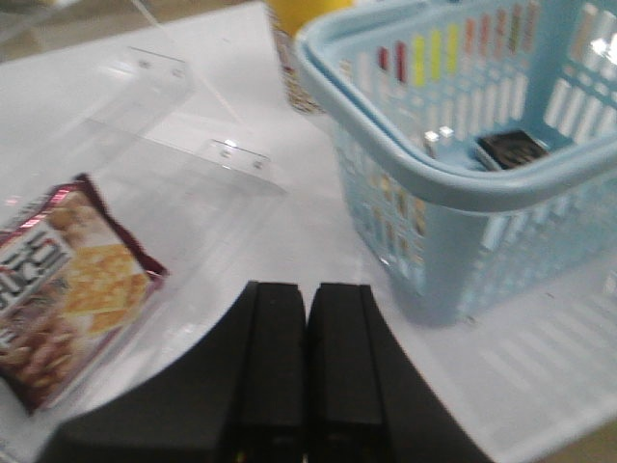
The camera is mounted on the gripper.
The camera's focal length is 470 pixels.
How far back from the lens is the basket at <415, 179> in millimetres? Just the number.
260

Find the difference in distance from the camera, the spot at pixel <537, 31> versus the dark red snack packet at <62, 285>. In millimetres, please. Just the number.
122

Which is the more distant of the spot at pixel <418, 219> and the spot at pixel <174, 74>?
spot at pixel <174, 74>

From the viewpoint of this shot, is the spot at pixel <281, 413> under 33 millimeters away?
No

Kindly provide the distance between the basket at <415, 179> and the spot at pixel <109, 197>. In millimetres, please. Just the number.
402

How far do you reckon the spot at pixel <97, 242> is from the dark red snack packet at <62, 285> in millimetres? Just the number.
40

